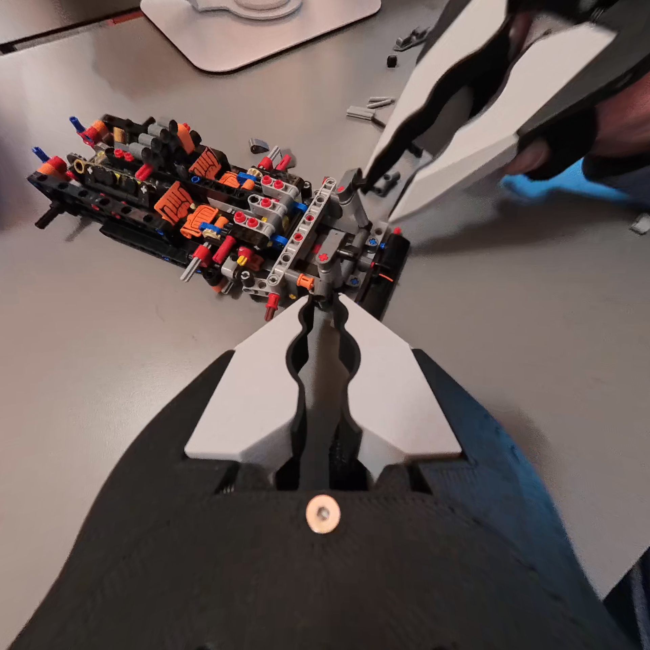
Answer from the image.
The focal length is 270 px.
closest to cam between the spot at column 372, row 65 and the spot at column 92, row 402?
The spot at column 92, row 402.
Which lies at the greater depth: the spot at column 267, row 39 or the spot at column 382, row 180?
The spot at column 267, row 39.
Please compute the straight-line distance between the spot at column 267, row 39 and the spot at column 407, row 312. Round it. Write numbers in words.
Thirty-one centimetres.
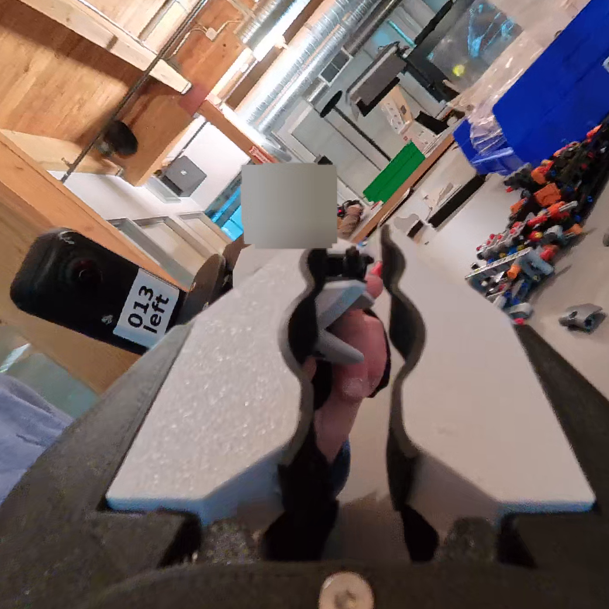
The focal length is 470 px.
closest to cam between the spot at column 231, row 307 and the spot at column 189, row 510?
The spot at column 189, row 510.
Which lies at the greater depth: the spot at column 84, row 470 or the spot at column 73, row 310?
The spot at column 73, row 310.
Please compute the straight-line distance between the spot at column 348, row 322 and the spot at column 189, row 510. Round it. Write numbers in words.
Twenty centimetres.
